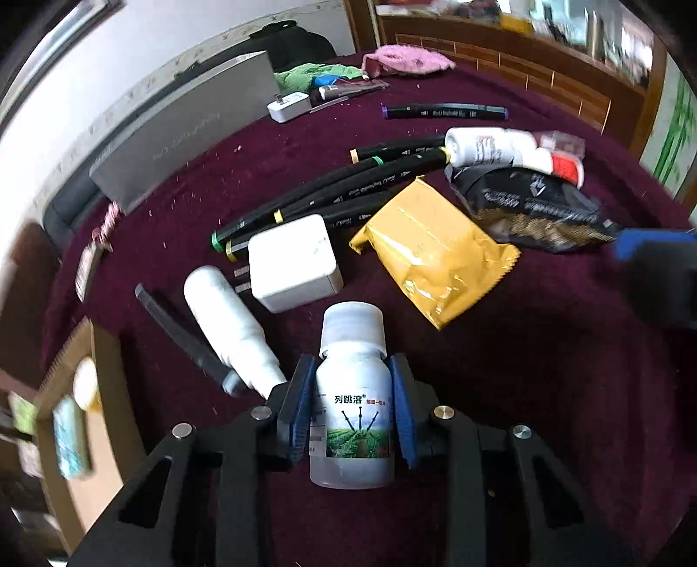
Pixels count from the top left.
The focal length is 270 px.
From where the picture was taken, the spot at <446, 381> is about 12 centimetres away.
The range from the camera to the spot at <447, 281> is 13 centimetres.
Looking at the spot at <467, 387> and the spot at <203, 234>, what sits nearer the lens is the spot at <467, 387>.
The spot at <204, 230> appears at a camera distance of 21 centimetres.
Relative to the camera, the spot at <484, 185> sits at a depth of 13 centimetres.
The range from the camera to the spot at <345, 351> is 11 centimetres.
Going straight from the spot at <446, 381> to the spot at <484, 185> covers 11 centimetres.
